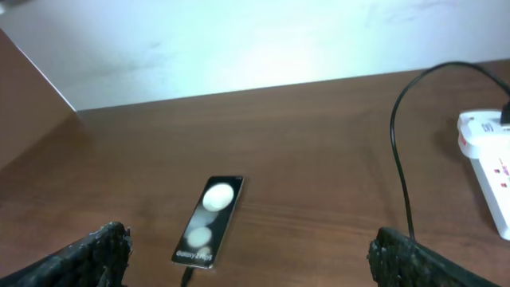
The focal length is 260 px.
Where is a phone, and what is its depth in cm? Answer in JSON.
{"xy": [199, 244], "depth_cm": 38.1}
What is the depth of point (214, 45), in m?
0.668
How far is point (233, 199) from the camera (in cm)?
42.6
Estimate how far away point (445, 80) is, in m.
0.520
